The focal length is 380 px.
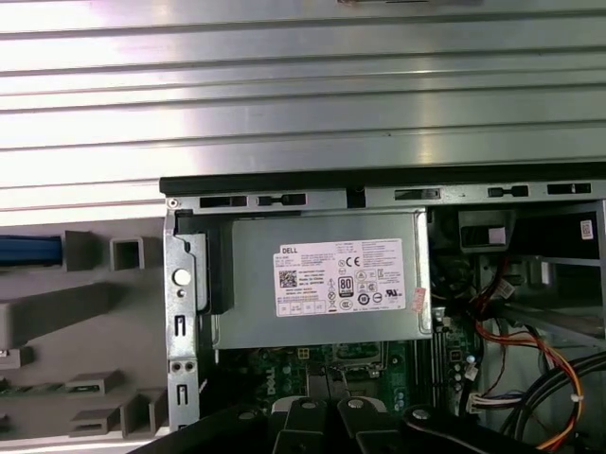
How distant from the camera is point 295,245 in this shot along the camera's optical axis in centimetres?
22.2

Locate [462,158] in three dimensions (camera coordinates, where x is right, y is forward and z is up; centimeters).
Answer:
(16.5, 38.7, 7.6)

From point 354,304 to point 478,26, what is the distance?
1.139ft

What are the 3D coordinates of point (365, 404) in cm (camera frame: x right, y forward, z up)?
(1.9, 11.4, -5.3)

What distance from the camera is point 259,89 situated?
385 mm

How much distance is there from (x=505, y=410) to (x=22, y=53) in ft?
1.937

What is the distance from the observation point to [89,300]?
33.6 cm

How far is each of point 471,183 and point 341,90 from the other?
0.216 m

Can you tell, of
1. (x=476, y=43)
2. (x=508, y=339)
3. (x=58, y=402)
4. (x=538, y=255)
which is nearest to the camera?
(x=538, y=255)

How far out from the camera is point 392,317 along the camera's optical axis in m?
0.223

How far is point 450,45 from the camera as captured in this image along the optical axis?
1.282 ft

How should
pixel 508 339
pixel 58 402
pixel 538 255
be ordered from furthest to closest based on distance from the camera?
pixel 58 402 > pixel 508 339 > pixel 538 255

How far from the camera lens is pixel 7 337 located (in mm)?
230

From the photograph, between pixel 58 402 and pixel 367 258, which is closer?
pixel 367 258

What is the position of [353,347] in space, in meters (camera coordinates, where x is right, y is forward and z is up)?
(0.049, 0.361, -0.112)

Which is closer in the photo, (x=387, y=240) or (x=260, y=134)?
(x=387, y=240)

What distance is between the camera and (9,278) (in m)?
0.365

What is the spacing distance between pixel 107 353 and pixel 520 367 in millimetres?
400

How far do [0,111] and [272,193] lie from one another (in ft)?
1.149

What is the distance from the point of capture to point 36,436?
0.361 metres

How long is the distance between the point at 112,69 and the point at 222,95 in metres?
0.116

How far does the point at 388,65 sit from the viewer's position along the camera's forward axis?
15.31 inches

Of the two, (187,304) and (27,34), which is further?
(27,34)
